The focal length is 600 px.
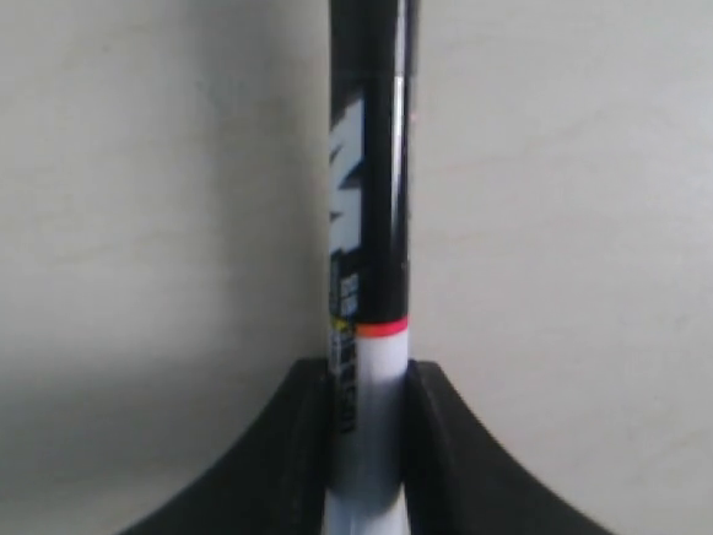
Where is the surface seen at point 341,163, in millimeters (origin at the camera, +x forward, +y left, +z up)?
(91, 2, 16)

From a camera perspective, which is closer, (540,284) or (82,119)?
(82,119)

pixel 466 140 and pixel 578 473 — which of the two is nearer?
pixel 466 140

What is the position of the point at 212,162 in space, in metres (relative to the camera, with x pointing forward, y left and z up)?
(0.112, 0.027, 0.019)

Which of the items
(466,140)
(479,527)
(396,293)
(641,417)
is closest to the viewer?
(479,527)

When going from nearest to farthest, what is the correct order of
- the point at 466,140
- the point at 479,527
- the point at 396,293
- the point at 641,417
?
1. the point at 479,527
2. the point at 396,293
3. the point at 466,140
4. the point at 641,417

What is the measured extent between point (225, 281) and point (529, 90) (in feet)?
0.231

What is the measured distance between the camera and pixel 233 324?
11.9cm

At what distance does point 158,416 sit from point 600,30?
0.115 meters

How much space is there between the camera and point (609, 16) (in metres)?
0.118

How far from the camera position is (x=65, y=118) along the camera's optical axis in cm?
10.6

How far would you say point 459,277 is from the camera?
12.5cm

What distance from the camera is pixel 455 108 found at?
0.383 ft

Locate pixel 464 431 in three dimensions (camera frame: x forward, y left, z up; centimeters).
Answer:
(8.9, -1.6, -2.4)

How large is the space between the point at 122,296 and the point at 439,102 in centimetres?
7.1

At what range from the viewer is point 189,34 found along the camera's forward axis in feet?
0.349

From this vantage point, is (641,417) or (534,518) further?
(641,417)

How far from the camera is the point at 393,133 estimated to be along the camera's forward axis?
0.089 metres

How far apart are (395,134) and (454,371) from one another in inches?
2.35

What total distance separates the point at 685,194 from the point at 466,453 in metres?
0.082

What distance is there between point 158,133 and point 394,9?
0.162ft

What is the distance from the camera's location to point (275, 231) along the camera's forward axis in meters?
0.116

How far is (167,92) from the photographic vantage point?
10.8cm
